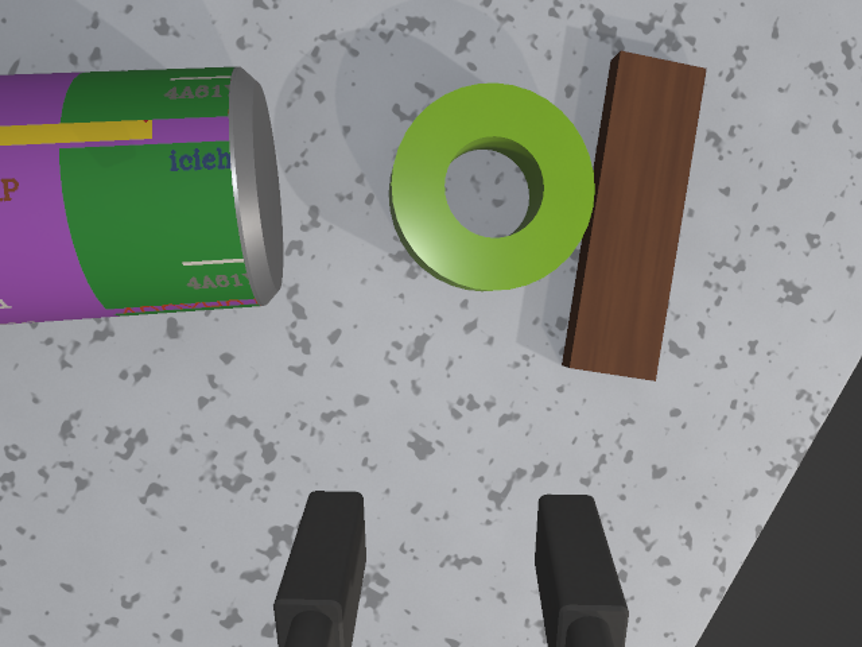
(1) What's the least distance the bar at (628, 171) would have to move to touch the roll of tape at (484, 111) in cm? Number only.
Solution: 0.4
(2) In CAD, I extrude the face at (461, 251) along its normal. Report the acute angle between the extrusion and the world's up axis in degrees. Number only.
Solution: 0
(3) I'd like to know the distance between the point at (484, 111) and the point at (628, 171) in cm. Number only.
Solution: 5.5
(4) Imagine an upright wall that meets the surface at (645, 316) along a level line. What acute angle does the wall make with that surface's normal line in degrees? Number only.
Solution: 0
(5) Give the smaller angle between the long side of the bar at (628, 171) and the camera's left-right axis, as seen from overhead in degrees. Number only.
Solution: 81
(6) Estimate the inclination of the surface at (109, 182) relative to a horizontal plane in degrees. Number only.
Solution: 2
